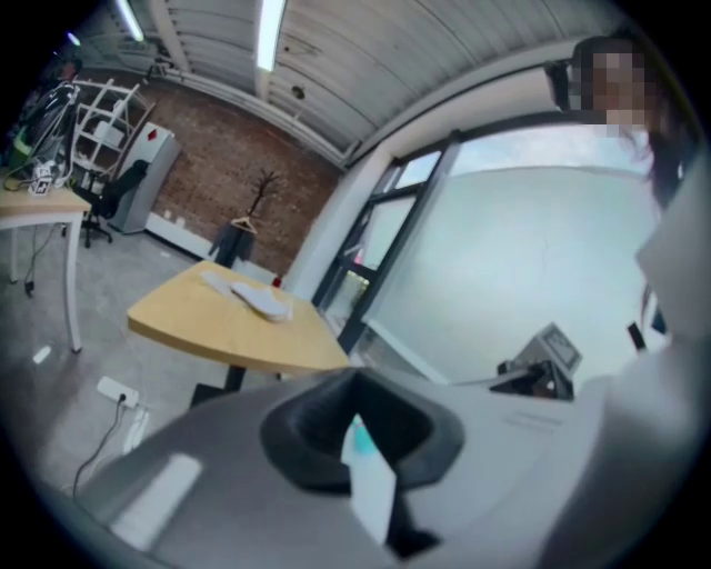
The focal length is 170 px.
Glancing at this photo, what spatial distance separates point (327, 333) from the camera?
0.69m

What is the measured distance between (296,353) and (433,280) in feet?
2.66

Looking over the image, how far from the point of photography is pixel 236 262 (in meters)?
2.36

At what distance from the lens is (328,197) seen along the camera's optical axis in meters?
2.73

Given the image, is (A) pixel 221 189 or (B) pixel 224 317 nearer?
(B) pixel 224 317

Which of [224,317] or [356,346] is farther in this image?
[356,346]

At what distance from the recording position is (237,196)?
2.11m

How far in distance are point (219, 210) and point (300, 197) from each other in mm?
1331

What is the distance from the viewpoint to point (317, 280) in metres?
1.92

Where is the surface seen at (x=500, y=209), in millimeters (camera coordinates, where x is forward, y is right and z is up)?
(686, 768, 409)

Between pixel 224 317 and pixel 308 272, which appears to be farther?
pixel 308 272

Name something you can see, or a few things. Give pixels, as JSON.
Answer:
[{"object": "wire rack", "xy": [100, 110]}, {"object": "office chair", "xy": [114, 193]}, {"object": "brick wall", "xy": [210, 168]}]

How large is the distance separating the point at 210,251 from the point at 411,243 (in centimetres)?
258.3

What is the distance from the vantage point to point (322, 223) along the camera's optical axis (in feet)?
6.94

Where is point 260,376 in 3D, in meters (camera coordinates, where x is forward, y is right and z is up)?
(1.106, -0.747, -0.704)

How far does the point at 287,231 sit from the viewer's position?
2.61m

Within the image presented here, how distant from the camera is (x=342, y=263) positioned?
1828mm

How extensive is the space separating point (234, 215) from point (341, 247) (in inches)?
73.96
